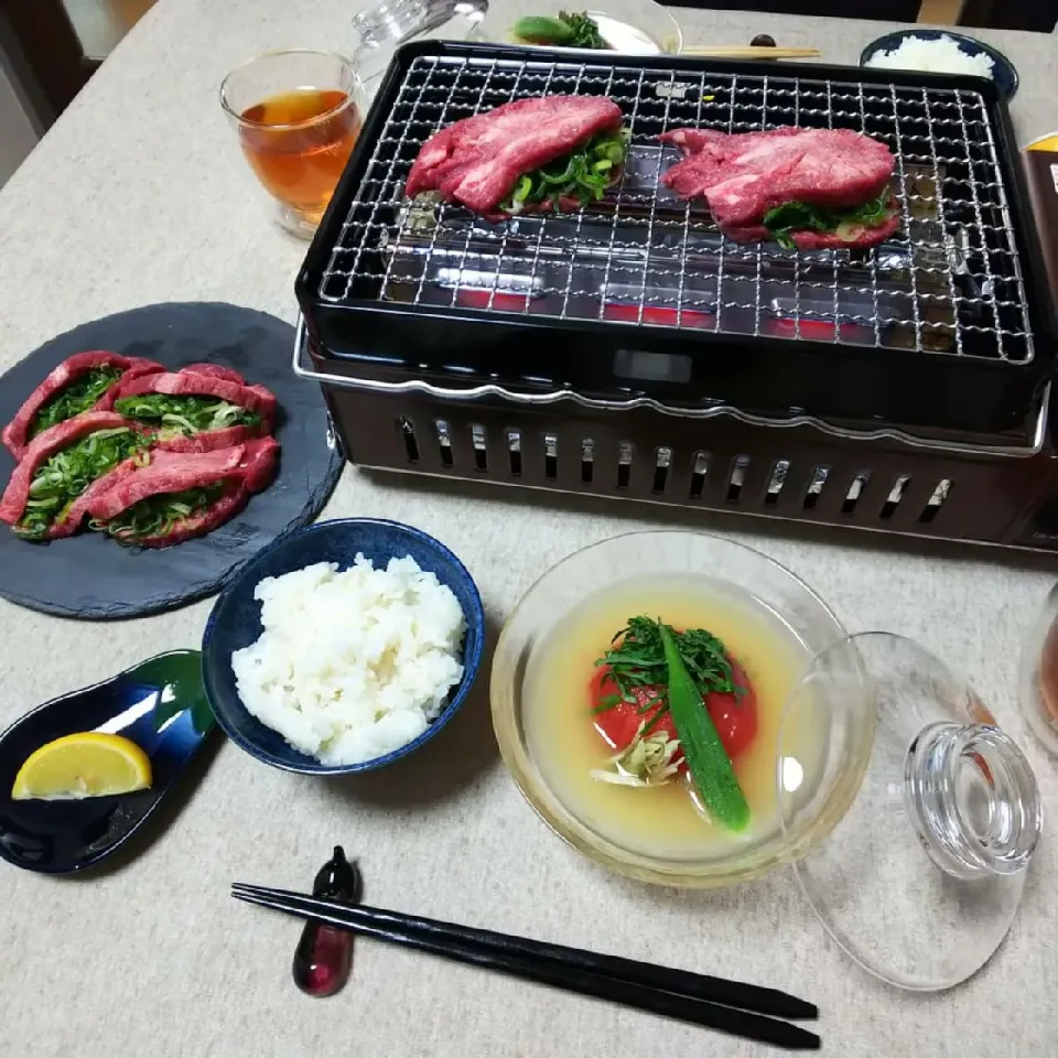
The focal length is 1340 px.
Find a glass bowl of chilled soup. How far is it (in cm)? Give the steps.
Location: (669, 705)
Endpoints: (550, 570), (798, 854)
Apparent size = √((798 − 550)² + (854 − 570)²) = 377 px
Real size ≈ 15.2 cm
Distance from the camera = focal length × real size / apparent size = 1340 × 15.2 / 377 = 54.0 cm
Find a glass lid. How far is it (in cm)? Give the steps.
Location: (906, 811)
Endpoints: (860, 636), (949, 986)
Apparent size = √((949 − 860)² + (986 − 636)²) = 361 px
Real size ≈ 13.8 cm
Distance from the camera = focal length × real size / apparent size = 1340 × 13.8 / 361 = 51.2 cm
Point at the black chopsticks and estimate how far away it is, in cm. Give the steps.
Location: (571, 970)
Endpoints: (231, 886), (818, 1036)
Apparent size = √((818 − 231)² + (1036 − 886)²) = 606 px
Real size ≈ 22.8 cm
Distance from the camera = focal length × real size / apparent size = 1340 × 22.8 / 606 = 50.4 cm
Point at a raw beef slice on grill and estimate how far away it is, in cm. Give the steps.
Location: (780, 176)
Endpoints: (666, 172), (891, 179)
Apparent size = √((891 − 666)² + (179 − 172)²) = 225 px
Real size ≈ 9.8 cm
Distance from the camera = focal length × real size / apparent size = 1340 × 9.8 / 225 = 58.4 cm
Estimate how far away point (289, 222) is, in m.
0.772
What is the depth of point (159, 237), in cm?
77.4
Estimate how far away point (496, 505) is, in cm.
64.8
